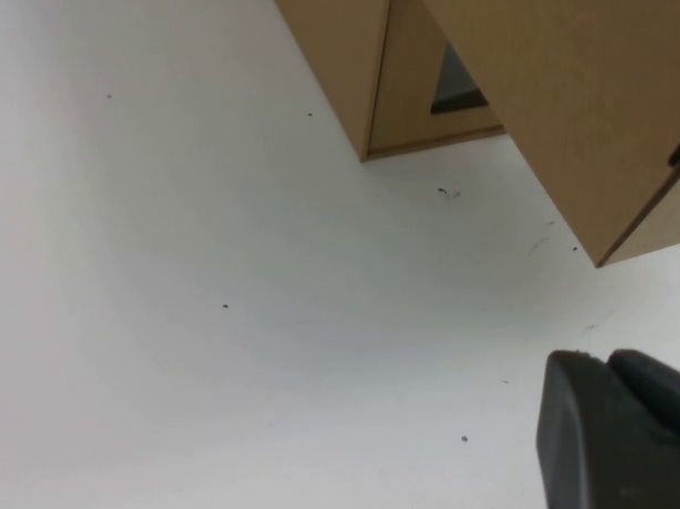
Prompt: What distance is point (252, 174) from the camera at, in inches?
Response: 19.5 inches or so.

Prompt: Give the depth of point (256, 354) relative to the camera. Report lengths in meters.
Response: Maybe 0.400 meters.

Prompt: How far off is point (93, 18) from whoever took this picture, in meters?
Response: Approximately 0.613 meters.

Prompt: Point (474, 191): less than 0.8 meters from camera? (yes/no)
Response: yes

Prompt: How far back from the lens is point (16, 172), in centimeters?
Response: The camera is 48.9 centimeters from point (16, 172).

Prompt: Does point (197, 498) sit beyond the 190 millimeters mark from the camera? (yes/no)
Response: yes

